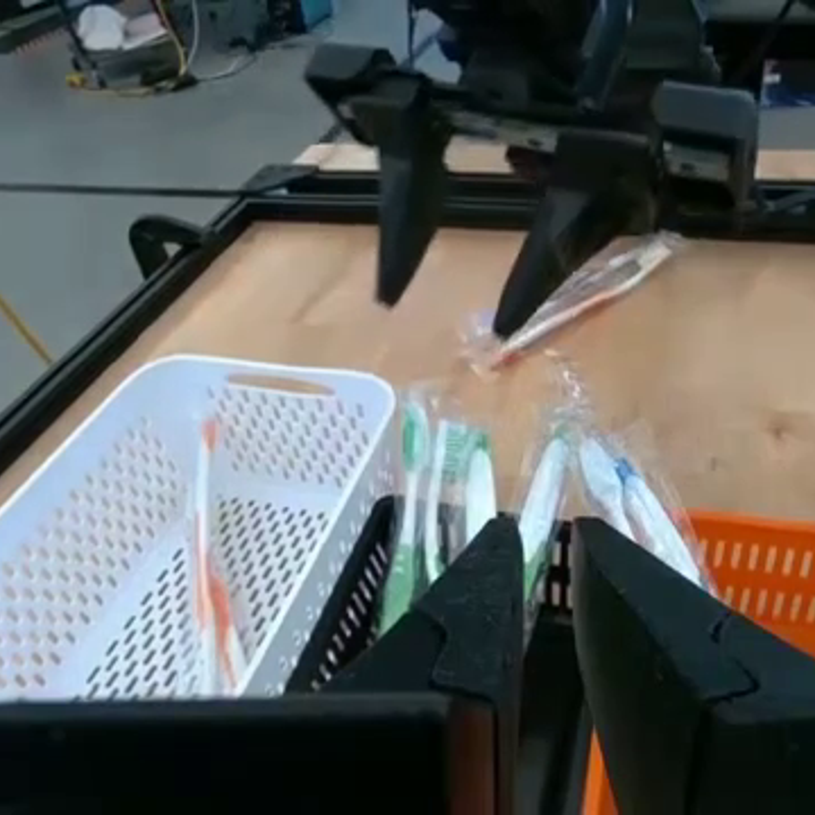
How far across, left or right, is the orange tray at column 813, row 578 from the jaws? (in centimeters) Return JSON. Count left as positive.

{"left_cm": -13.3}

